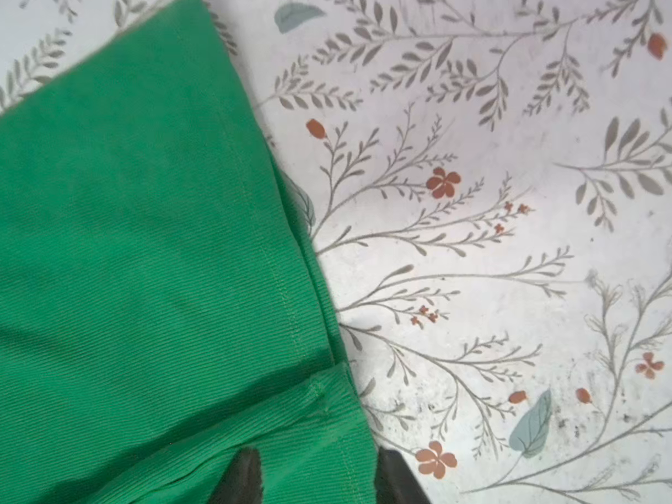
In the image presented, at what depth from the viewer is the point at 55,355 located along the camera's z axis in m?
0.177

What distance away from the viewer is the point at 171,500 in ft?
0.585

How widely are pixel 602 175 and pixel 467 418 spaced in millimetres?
123

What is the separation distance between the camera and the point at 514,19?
0.171 meters

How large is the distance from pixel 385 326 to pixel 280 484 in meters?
0.090

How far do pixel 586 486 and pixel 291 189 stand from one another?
19.8 centimetres

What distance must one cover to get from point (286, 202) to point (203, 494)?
0.141 m

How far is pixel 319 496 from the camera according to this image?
0.181 metres

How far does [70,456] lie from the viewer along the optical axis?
181mm

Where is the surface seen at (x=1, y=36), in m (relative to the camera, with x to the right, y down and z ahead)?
(-0.160, -0.096, 0.171)

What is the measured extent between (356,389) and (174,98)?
15.6cm

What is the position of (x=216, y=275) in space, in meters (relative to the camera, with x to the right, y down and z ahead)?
(-0.058, 0.011, 0.175)

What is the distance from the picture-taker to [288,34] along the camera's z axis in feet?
0.561

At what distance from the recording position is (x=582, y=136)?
174 millimetres

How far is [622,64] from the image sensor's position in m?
0.172

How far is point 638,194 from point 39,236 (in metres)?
0.283

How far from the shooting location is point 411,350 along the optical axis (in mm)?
180

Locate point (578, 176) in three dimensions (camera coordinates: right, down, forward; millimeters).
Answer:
(111, -32, 175)
